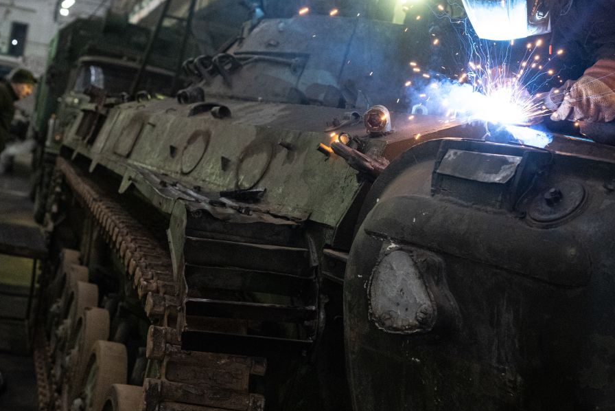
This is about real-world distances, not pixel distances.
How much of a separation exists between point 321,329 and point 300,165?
0.72 m

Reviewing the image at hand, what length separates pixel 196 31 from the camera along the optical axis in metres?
23.0

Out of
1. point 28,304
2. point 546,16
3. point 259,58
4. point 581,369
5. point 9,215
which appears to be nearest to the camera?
point 581,369

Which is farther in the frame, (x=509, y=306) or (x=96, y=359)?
(x=96, y=359)

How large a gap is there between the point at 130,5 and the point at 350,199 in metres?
29.1

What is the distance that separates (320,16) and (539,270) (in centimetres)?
336

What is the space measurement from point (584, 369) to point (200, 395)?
129 cm

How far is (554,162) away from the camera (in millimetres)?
2378

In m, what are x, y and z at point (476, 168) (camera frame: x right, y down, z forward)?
(0.43, -0.09, 2.44)

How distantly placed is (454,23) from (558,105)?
1.38m

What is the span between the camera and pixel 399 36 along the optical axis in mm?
5123

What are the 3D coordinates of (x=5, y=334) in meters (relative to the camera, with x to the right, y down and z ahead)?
(-2.44, 1.04, 7.51)

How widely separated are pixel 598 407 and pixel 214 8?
1919cm

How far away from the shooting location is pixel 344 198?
3.09 meters

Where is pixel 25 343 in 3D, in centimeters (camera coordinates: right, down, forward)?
(-221, 109, 730)

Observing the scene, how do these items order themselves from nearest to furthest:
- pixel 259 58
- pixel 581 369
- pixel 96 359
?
1. pixel 581 369
2. pixel 96 359
3. pixel 259 58

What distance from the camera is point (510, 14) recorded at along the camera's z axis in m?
3.18

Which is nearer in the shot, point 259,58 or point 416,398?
point 416,398

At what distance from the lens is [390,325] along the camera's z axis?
244cm

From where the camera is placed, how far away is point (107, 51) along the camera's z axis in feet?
52.2

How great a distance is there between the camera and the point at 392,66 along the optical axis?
16.5ft

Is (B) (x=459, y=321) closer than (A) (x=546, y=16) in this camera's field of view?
Yes

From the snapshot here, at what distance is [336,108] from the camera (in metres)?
4.23
